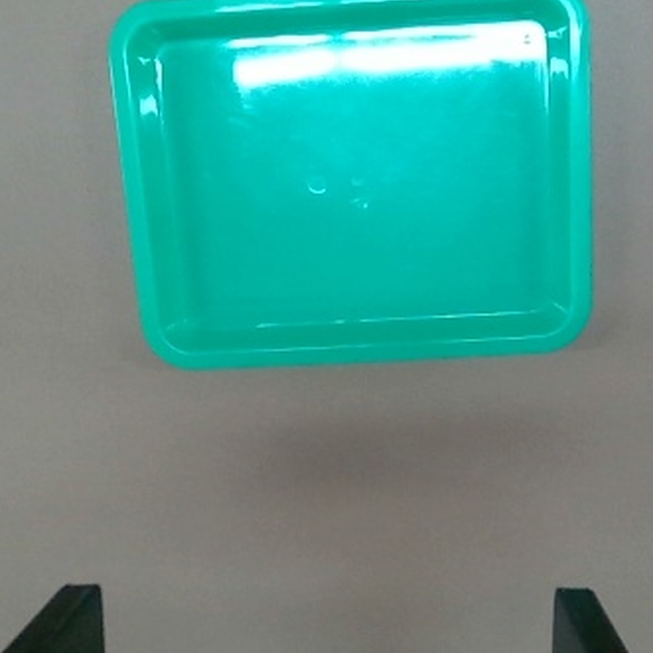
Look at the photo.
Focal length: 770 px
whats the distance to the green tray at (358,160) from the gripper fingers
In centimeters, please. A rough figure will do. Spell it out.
Forty-four centimetres
